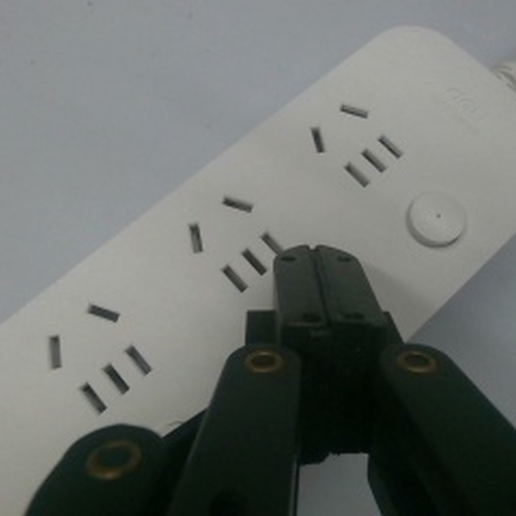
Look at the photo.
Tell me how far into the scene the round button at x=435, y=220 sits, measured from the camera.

11.6 cm.

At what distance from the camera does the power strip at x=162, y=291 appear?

11.1 cm.

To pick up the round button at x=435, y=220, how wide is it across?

1.5 cm.

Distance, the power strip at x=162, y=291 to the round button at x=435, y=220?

6.9 cm.

